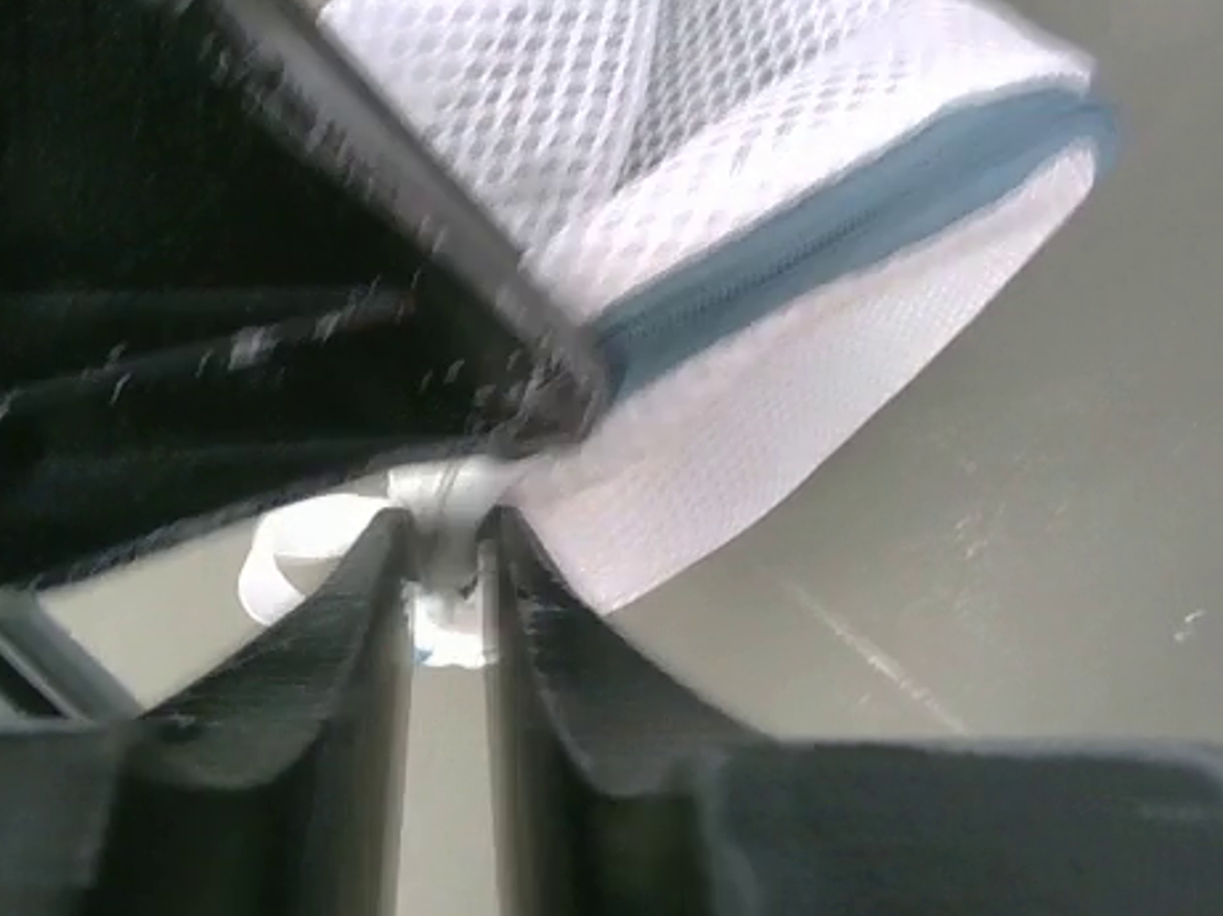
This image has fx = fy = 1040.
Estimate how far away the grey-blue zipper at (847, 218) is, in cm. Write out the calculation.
Real size ≈ 1.2 cm
Endpoints: (830, 183), (871, 267)
Size in pixels = √((871 − 830)² + (267 − 183)²) = 93 px
Depth = focal length × real size / size in pixels = 1040 × 1.2 / 93 = 13.4 cm
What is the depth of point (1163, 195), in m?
0.250
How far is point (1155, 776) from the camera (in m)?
0.033
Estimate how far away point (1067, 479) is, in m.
0.265
